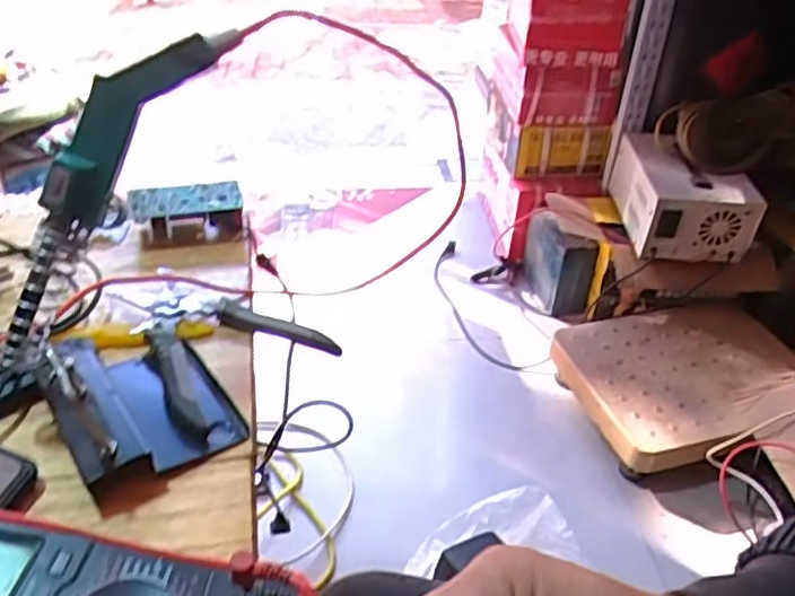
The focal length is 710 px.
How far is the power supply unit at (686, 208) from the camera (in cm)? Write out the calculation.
Edge pixels: (612, 200), (765, 200)
True size ≈ 29.0 cm
Apparent size = 765 - 612 = 153 px
Depth = focal length · true size / apparent size = 710 · 29.0 / 153 = 134.6 cm
